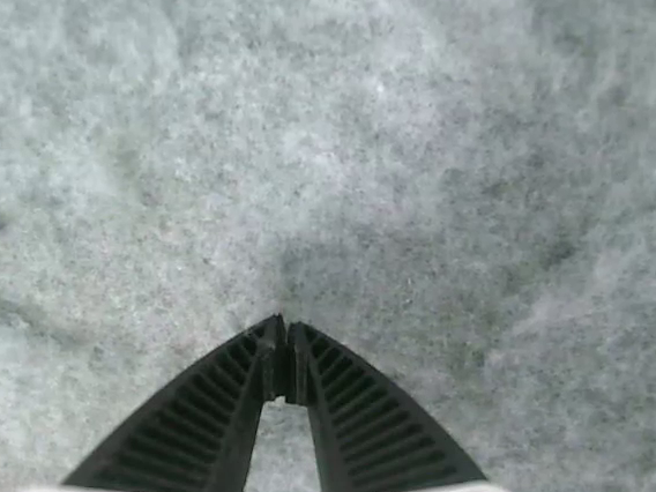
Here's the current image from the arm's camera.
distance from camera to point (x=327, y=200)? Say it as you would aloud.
five inches

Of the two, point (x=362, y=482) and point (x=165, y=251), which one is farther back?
point (x=165, y=251)

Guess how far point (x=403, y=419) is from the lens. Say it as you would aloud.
four inches

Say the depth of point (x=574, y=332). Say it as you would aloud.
five inches

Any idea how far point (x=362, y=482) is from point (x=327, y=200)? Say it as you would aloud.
three inches

